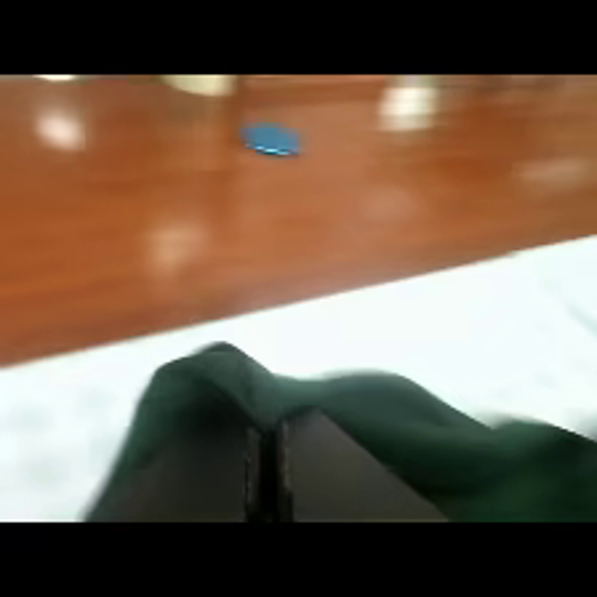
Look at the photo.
Prompt: Ranking the surface at column 574, row 206 and the surface at column 83, row 249 by distance from the camera, which comes out farther? Answer in a sentence.
Response: Of the surface at column 574, row 206 and the surface at column 83, row 249, the more remote from the camera is the surface at column 574, row 206.

Prompt: Tell me how far it is between the surface at column 113, row 134 and the surface at column 574, row 206. Give it in metres. Round it. Answer in a sentence.
Response: The actual distance between the surface at column 113, row 134 and the surface at column 574, row 206 is close to 0.93 metres.

Prompt: Seen from the camera, which is farther off, the surface at column 113, row 134 or the surface at column 494, row 297? Answer in a sentence.
Response: When the surface at column 113, row 134 and the surface at column 494, row 297 are compared by camera distance, the farther is the surface at column 113, row 134.

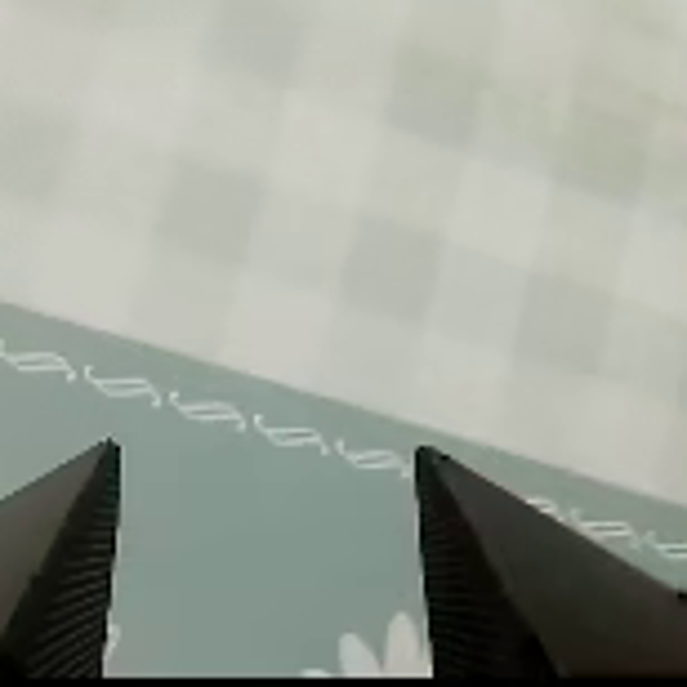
Prompt: Tell me how far it is between the surface at column 608, row 318 and the surface at column 381, row 238. Give it in metres. Round it. Answer in a sentence.
Response: The actual distance between the surface at column 608, row 318 and the surface at column 381, row 238 is close to 0.10 metres.

